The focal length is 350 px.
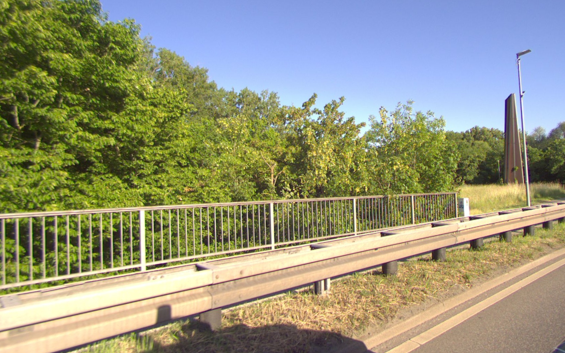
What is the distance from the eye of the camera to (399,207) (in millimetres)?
9545

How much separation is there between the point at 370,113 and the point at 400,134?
5.76ft

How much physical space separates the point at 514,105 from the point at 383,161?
42.3 m

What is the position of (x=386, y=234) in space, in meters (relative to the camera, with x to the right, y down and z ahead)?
(2.68, 1.43, 8.88)

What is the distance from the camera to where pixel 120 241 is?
31.6ft

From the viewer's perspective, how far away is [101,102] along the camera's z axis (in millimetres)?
8306

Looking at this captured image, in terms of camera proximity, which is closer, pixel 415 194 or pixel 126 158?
pixel 415 194

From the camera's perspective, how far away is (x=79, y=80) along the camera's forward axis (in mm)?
8052

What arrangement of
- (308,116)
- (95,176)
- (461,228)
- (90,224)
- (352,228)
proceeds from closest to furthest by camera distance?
(461,228) → (90,224) → (95,176) → (352,228) → (308,116)

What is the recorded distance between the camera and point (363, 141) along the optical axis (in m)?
14.7

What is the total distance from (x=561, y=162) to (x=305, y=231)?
88.6 metres

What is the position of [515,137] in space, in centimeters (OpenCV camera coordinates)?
(2907, -466, 4299)

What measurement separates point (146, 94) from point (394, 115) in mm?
8273

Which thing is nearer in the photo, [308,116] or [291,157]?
[291,157]

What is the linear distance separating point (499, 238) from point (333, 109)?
977 cm

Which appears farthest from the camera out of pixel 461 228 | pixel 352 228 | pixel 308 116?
pixel 308 116

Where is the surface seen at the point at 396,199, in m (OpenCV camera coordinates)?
(3.28, 0.63, 9.94)

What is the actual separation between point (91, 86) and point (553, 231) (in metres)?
10.9

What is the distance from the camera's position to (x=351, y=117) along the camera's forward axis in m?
14.1

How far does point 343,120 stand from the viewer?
14193 millimetres

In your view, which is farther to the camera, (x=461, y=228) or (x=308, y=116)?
(x=308, y=116)

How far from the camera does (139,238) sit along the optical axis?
9930 mm

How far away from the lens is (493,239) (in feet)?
23.9
